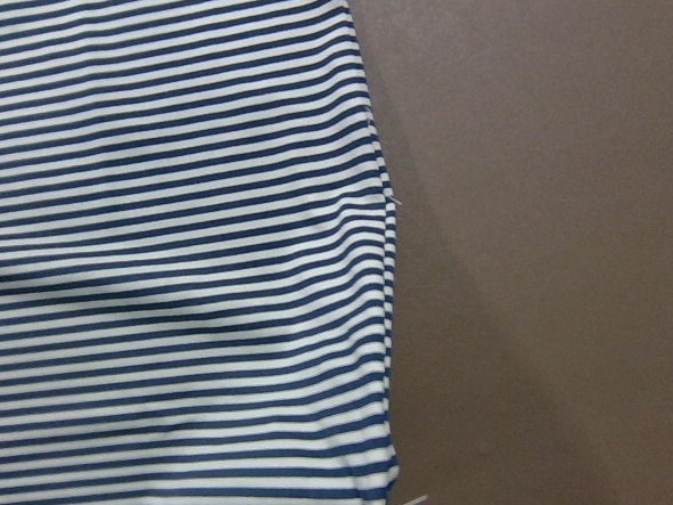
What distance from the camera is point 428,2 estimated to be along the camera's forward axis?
216 mm

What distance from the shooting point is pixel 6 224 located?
0.207 meters

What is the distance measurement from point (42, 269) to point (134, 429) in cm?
7.0

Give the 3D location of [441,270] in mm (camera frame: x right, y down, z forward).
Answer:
(41, 7, 208)

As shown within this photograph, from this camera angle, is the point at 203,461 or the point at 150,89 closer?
the point at 203,461

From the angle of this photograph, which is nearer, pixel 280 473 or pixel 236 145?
pixel 280 473

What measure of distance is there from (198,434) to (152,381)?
27mm

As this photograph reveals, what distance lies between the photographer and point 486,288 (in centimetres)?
20.6

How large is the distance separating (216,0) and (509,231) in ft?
0.496

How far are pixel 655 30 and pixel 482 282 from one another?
0.400ft

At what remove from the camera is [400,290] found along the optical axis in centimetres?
20.8

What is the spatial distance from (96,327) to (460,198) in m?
0.150

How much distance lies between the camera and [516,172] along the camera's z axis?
20.9 cm

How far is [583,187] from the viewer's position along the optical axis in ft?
0.680

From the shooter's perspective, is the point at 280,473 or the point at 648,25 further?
the point at 648,25

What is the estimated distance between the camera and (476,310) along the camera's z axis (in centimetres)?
20.6

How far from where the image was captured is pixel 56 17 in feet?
0.714

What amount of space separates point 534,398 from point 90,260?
0.178 metres

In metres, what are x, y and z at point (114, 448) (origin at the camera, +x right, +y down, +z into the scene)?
(-0.081, 0.072, 0.191)

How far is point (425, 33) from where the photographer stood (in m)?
0.215

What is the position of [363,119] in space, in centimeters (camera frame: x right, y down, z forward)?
(1.0, -5.1, 20.2)
